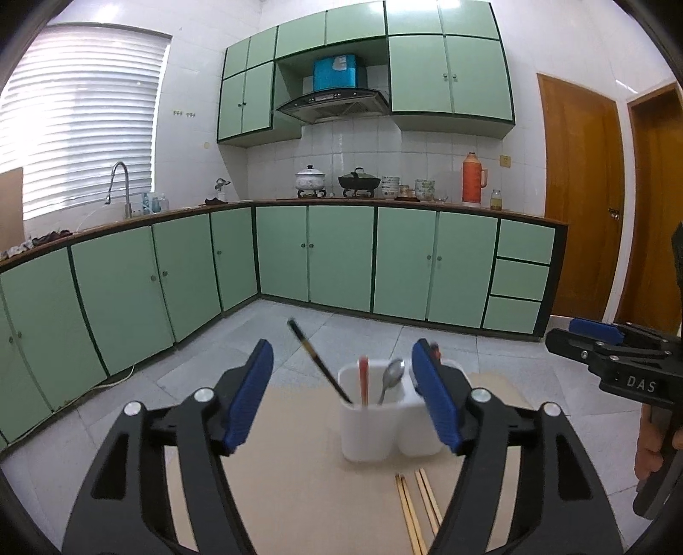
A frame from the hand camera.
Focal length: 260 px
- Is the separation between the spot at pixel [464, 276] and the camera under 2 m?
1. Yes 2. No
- 1
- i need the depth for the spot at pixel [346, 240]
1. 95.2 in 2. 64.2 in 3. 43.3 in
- 2
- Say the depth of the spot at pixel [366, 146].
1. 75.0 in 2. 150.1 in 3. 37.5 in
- 1
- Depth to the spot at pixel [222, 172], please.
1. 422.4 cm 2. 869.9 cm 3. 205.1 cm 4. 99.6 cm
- 3
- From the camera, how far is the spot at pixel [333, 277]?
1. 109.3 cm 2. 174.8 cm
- 2
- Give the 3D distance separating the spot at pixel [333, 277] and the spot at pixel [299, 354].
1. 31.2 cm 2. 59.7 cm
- 2
